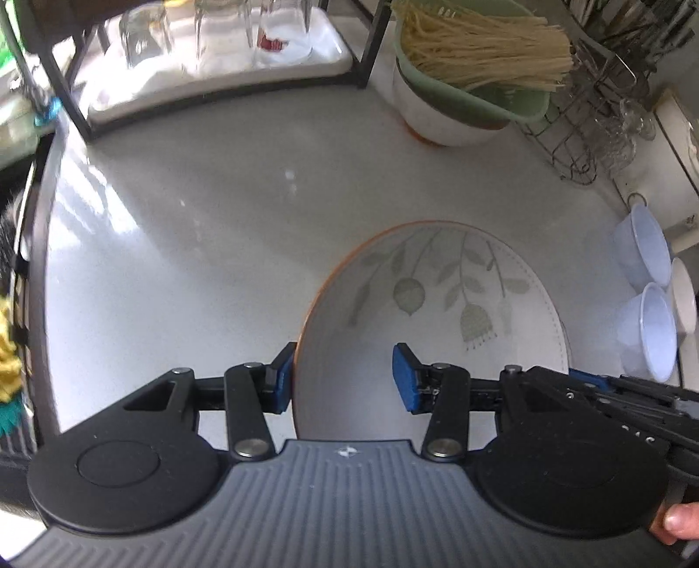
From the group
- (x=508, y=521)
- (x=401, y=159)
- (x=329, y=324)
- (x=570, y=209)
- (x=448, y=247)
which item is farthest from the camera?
(x=570, y=209)

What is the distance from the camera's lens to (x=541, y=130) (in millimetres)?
357

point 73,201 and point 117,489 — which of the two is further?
point 73,201

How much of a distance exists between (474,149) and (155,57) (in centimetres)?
35.3

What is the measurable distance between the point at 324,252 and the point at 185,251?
10.3 centimetres

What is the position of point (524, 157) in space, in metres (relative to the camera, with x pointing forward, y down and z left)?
(0.329, -0.138, -0.206)

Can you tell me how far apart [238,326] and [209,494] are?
0.566 feet

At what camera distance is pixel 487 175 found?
0.303 metres

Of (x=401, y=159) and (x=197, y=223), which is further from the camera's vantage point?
(x=401, y=159)

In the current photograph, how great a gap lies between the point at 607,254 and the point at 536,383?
357 mm

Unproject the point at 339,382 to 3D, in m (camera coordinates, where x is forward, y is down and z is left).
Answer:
(0.162, 0.055, 0.006)

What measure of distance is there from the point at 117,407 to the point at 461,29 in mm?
302

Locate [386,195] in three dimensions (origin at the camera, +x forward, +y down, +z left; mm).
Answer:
(267, -66, -30)

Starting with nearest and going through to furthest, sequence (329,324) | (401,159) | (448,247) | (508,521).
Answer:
(508,521), (329,324), (448,247), (401,159)

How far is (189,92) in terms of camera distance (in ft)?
0.797

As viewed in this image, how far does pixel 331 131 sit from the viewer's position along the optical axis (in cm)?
27.7

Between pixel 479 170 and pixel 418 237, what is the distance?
168 mm

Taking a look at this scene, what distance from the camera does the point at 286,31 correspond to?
0.873 feet

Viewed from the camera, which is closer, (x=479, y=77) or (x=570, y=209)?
(x=479, y=77)

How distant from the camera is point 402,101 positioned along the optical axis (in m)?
0.248

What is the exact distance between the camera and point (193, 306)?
8.09 inches

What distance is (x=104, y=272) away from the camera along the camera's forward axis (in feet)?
0.645

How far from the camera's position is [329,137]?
0.899 feet
